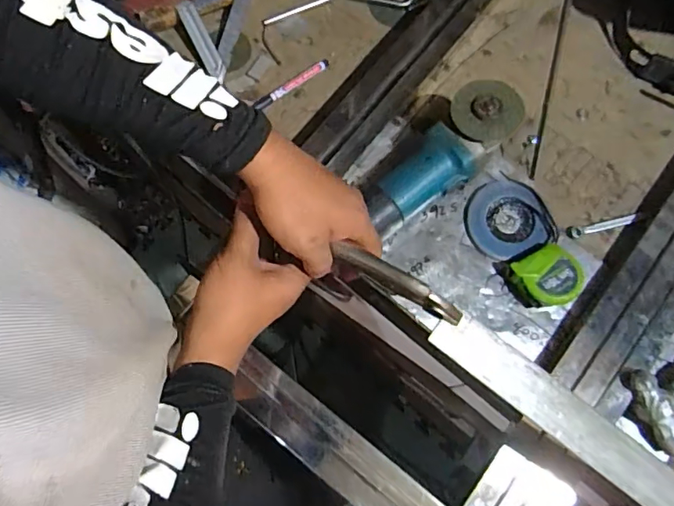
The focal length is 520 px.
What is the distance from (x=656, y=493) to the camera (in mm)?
437

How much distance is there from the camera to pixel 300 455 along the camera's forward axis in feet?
1.68

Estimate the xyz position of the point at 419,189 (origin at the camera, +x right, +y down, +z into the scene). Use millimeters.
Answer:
(91, -70, 590)

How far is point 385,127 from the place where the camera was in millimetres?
667

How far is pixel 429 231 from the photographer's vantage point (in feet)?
2.08

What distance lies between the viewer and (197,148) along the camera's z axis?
0.38 metres

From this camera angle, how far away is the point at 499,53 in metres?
0.71

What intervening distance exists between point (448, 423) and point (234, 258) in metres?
0.97

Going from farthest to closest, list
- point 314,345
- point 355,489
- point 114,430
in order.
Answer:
point 314,345, point 355,489, point 114,430

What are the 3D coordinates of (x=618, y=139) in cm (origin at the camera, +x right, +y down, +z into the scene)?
(34.7, -14.0, 67.4)

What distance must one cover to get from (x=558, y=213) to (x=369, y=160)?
0.24m

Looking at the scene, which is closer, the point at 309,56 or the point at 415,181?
the point at 415,181

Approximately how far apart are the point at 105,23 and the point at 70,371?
229mm

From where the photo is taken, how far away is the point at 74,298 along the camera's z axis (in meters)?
0.29

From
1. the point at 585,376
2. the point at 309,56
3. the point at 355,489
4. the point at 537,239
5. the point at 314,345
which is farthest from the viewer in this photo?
the point at 314,345

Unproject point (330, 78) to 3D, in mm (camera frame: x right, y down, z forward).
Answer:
(-9, -232, 698)

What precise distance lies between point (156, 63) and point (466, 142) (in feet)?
1.16

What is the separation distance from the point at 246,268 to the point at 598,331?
15.45 inches

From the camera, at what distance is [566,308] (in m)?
0.61

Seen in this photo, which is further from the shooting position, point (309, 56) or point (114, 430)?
point (309, 56)

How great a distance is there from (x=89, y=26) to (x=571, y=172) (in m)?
0.56

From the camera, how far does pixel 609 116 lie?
2.250 ft

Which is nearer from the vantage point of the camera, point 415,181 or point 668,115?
point 415,181
